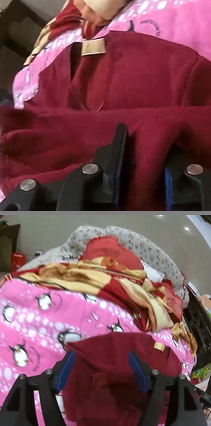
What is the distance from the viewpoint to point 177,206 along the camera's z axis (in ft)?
0.215

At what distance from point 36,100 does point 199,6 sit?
0.340 meters

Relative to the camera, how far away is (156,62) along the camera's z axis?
0.582 feet

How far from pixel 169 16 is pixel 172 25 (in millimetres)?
16

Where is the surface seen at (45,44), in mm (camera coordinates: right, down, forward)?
(-151, -143, 470)

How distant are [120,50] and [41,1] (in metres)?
1.728

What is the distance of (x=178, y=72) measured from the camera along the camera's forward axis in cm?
15.6

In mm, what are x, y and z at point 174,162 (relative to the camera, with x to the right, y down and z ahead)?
(29, 26, 84)

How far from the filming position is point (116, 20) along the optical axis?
0.915 feet

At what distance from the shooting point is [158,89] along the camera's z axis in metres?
0.172

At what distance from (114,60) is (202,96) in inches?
4.53

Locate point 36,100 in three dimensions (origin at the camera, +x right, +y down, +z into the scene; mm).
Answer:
(-142, -7, 400)

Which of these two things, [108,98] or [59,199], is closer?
[59,199]

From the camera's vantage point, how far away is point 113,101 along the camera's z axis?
0.215m

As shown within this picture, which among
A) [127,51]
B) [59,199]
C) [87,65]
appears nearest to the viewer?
[59,199]

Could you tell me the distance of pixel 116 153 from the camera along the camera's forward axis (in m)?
0.092

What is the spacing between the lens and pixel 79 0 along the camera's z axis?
0.314 metres

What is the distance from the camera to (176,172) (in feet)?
0.255

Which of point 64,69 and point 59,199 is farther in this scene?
point 64,69

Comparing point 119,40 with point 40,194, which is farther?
point 119,40

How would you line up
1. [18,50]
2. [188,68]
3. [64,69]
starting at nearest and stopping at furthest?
[188,68]
[64,69]
[18,50]

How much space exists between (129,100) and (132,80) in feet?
0.066

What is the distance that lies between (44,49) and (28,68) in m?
0.095
